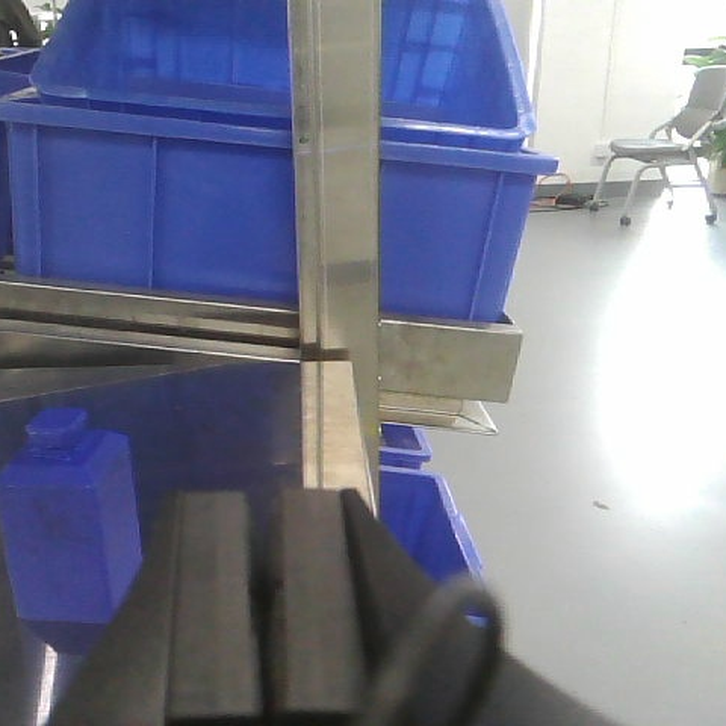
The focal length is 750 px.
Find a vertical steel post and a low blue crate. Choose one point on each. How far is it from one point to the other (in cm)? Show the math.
Vertical steel post: at (330, 229), depth ≈ 56.7 cm
Low blue crate: at (422, 513), depth ≈ 115.3 cm
Difference in the image plane ≈ 40.3 cm
Depth difference = 115.3 − 56.7 = 58.6 cm
Distance = √(difference in the image plane² + depth difference²) = √(40.3² + 58.6²) = 71.1 cm
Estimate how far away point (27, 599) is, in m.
0.33
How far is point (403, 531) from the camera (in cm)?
116.4
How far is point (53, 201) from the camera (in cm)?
64.8
